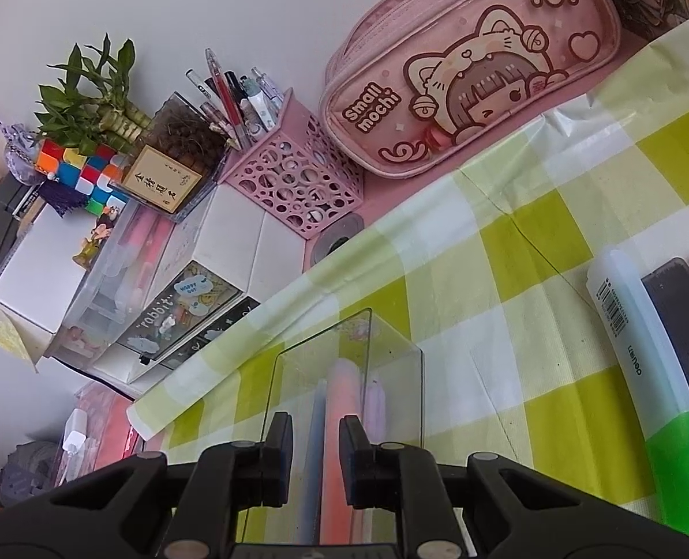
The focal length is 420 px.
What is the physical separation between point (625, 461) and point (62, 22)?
0.477 metres

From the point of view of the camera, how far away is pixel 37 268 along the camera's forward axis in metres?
0.298

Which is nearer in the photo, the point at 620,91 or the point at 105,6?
the point at 620,91

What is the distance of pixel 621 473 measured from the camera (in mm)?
119

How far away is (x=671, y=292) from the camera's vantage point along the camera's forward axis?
0.136m

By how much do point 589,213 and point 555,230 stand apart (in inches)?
0.82

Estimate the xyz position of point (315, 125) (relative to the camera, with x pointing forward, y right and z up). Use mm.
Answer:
(351, -22, 132)

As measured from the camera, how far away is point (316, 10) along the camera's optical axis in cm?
29.1

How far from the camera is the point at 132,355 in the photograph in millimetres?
401

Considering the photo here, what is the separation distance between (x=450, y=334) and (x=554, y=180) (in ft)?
0.347

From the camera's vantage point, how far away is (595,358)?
153 mm

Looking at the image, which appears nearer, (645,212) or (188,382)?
(645,212)

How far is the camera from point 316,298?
0.289m

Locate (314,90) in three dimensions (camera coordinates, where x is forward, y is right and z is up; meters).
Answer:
(0.342, -0.023, 0.163)

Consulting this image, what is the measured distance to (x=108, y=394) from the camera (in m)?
0.591

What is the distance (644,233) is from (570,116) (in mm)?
89

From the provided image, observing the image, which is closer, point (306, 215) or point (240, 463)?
point (240, 463)

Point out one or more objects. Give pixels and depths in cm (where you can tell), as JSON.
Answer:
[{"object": "box", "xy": [396, 351]}, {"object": "green-capped highlighter", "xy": [655, 392], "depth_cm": 11.3}]
